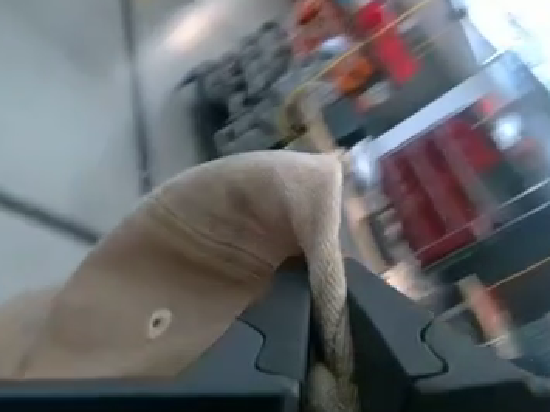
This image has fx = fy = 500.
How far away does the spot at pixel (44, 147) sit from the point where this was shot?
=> Measured from the camera, the spot at pixel (44, 147) is 2.05 metres away.
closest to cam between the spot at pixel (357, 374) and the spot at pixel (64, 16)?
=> Between the spot at pixel (357, 374) and the spot at pixel (64, 16), the one more in the foreground is the spot at pixel (357, 374).
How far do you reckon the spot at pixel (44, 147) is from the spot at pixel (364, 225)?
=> The real-world distance between the spot at pixel (44, 147) and the spot at pixel (364, 225) is approximately 1.44 metres.
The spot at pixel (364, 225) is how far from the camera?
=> The depth at the spot at pixel (364, 225) is 2.37 metres.
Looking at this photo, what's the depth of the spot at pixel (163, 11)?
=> From the viewpoint of this photo, the spot at pixel (163, 11) is 4.03 metres away.
